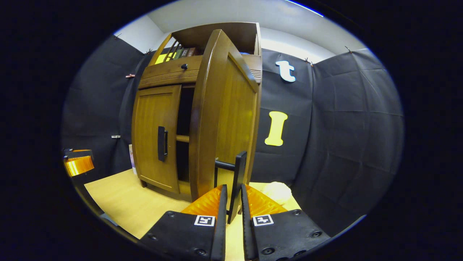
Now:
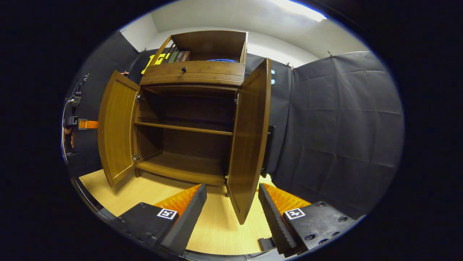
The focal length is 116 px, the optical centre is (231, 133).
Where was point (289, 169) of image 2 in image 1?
[310, 177]
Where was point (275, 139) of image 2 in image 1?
[297, 143]
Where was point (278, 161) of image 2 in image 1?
[299, 169]
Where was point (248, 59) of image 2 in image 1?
[264, 53]
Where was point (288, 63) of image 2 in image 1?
[306, 59]
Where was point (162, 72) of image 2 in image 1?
[160, 72]
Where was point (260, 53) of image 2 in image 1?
[275, 48]
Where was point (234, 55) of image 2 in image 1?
[248, 49]
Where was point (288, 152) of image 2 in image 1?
[311, 158]
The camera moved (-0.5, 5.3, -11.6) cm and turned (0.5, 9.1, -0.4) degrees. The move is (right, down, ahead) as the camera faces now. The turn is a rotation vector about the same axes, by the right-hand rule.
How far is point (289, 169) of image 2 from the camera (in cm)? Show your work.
In image 1: (310, 177)
Lens distortion: too large to triangulate
Estimated depth ≈ 99.3 cm
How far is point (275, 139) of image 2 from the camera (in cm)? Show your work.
In image 1: (297, 143)
Lens distortion: too large to triangulate
Estimated depth ≈ 113.4 cm
